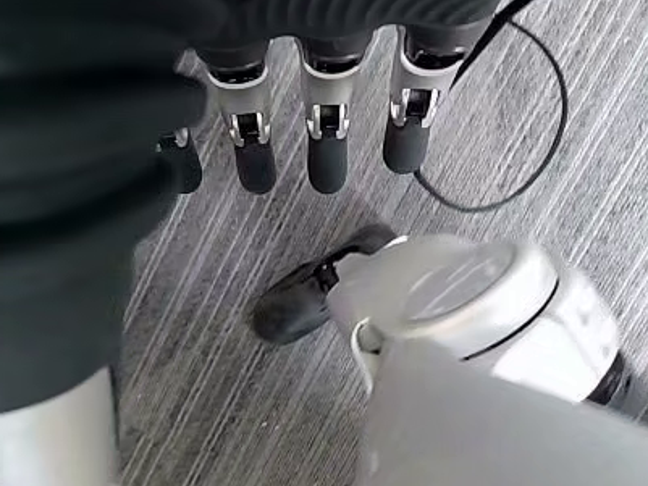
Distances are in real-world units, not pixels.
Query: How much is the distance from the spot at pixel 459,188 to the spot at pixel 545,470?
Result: 17.6in
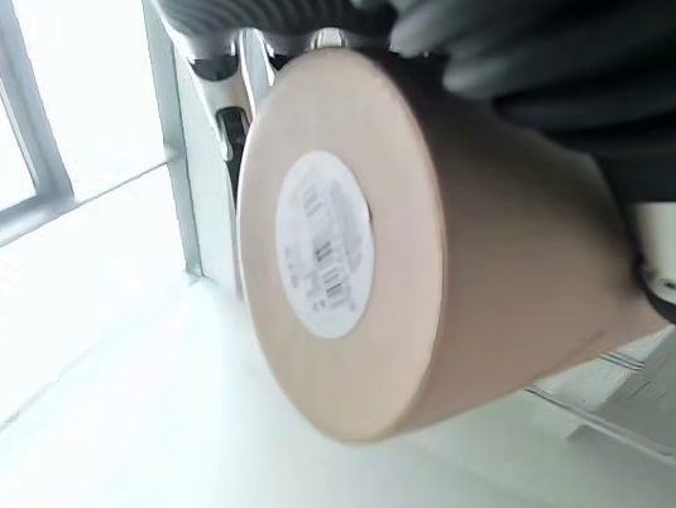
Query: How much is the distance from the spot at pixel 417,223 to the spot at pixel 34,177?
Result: 73.1in
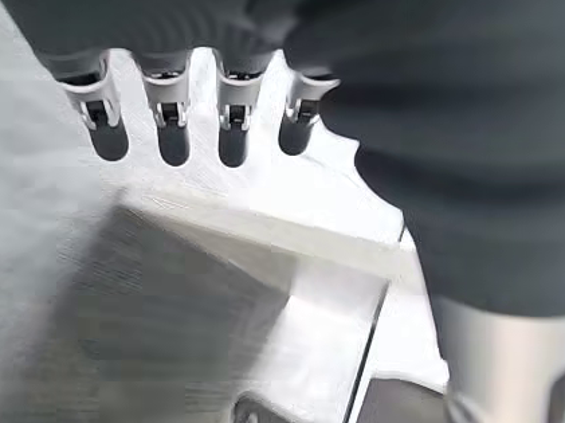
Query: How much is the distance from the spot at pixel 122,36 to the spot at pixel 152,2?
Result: 0.5in
